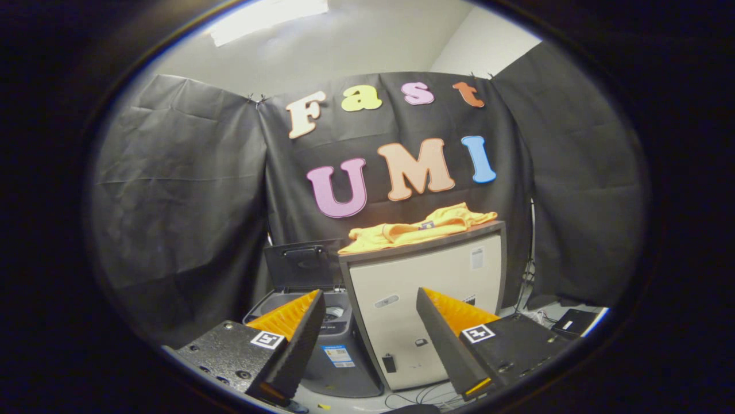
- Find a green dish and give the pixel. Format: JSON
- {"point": null}
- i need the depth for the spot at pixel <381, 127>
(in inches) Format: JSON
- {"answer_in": 34.6}
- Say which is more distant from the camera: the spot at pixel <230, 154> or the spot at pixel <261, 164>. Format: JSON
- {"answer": "spot at pixel <261, 164>"}
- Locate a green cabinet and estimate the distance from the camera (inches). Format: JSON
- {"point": null, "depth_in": null}
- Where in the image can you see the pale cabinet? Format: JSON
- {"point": [405, 322]}
